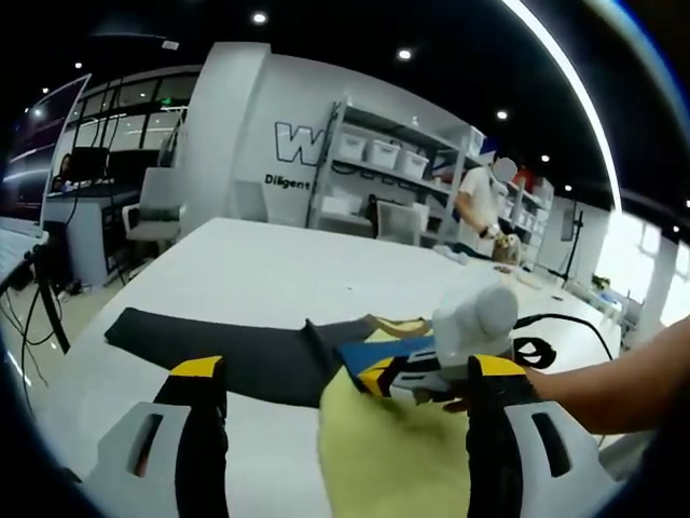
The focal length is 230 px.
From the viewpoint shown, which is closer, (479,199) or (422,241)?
(479,199)

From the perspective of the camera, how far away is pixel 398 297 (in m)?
0.54

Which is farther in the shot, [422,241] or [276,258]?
[422,241]

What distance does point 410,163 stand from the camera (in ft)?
7.00

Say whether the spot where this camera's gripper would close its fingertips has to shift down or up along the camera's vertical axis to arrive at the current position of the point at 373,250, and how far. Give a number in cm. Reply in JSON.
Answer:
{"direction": "up", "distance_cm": 8.4}

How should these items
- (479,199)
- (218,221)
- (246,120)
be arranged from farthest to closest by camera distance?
1. (246,120)
2. (479,199)
3. (218,221)

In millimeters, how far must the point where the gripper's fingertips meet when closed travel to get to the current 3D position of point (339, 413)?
133

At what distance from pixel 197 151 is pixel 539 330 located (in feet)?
8.97

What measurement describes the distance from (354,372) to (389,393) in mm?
63

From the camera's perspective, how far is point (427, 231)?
2.54 meters

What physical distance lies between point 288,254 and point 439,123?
3.13 meters

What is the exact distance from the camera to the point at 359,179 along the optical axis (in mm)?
2633

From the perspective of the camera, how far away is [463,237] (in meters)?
1.54

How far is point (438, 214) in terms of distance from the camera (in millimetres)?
2725

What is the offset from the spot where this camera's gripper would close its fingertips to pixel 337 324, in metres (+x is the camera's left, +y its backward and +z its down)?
(0.018, -0.239, 0.055)

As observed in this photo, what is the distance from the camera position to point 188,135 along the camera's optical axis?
1.62 metres

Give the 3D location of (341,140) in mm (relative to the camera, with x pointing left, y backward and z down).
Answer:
(89, -1931, -1098)

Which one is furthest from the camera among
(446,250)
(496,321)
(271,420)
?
(446,250)

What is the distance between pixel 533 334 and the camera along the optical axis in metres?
0.46

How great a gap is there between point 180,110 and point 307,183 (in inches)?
66.96

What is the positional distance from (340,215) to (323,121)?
120.6 cm

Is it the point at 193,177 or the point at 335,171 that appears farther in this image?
the point at 335,171

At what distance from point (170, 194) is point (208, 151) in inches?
23.67

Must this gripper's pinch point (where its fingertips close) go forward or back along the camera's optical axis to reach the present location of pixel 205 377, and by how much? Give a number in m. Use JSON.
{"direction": "back", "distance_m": 0.048}

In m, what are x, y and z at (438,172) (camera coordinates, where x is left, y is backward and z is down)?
(-1.204, -2.835, -1.196)

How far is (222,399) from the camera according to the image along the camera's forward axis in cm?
7.6

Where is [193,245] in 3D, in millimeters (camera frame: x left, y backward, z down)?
(438, -530, -38)
